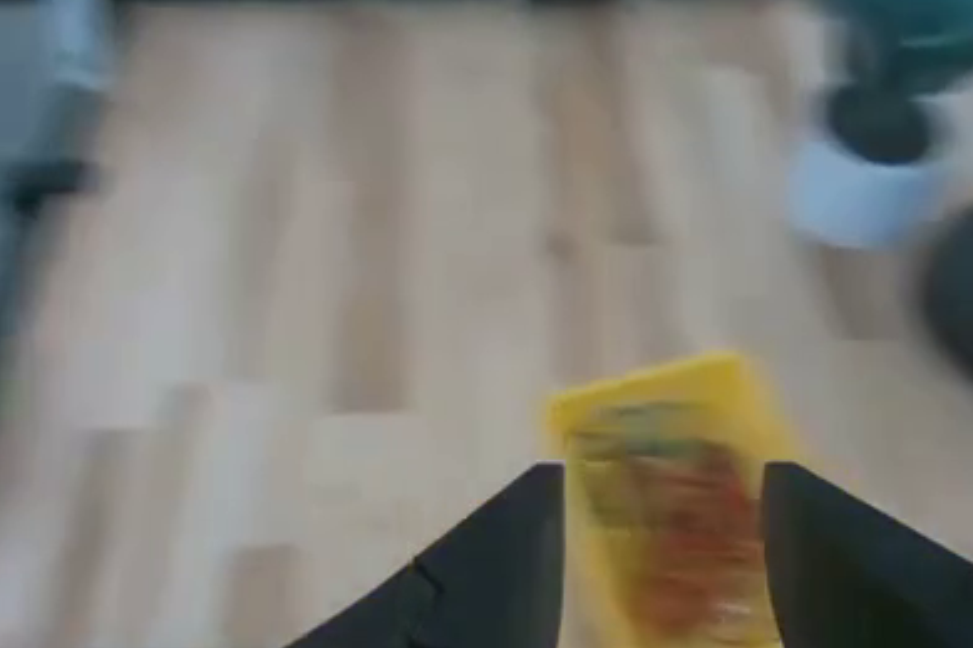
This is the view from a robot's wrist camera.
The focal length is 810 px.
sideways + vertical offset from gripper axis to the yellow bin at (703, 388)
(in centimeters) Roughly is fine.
Right 5 cm, down 11 cm
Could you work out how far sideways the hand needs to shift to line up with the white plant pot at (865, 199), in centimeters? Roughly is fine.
Right 16 cm
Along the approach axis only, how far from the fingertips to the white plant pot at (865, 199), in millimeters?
416 mm
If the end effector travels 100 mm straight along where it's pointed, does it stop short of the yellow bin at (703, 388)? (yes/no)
Yes
